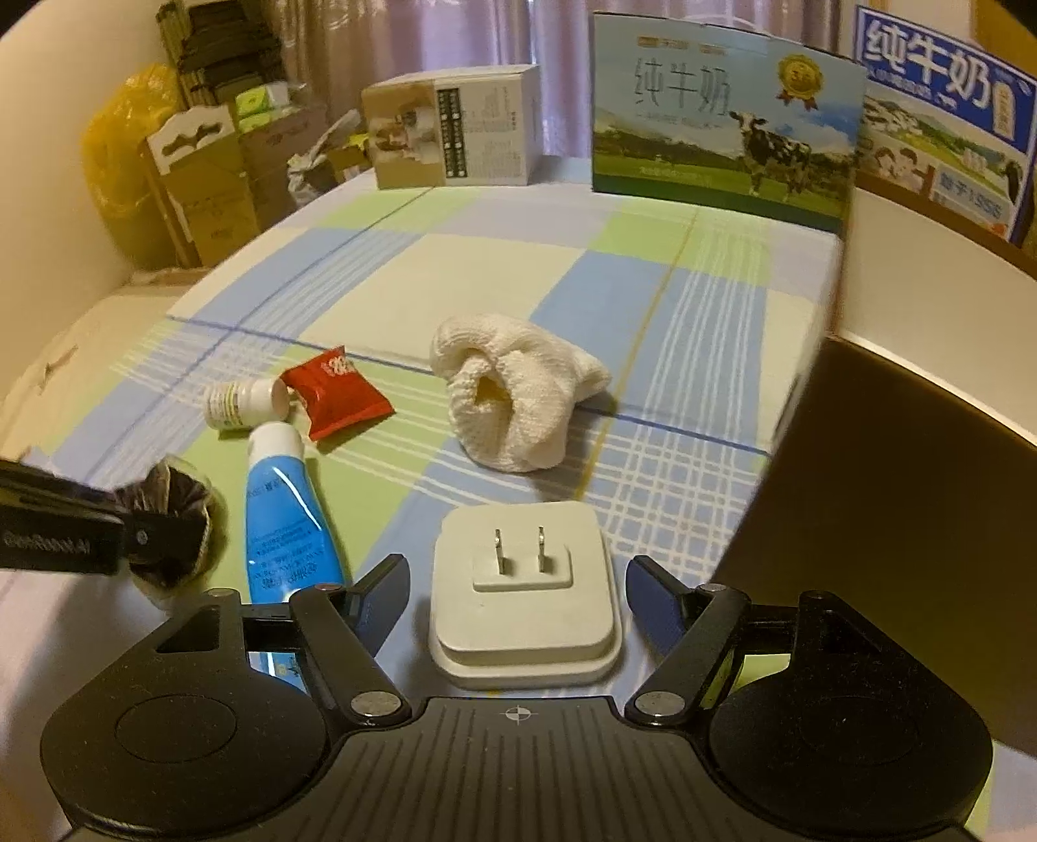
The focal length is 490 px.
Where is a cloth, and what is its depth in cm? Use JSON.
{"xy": [516, 381], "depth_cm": 18.4}
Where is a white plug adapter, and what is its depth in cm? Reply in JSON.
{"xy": [524, 609], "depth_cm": 12.9}
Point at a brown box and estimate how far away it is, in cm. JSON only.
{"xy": [894, 498], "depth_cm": 9.0}
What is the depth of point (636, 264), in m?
0.346
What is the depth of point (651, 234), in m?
0.385
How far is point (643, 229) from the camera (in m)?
0.391
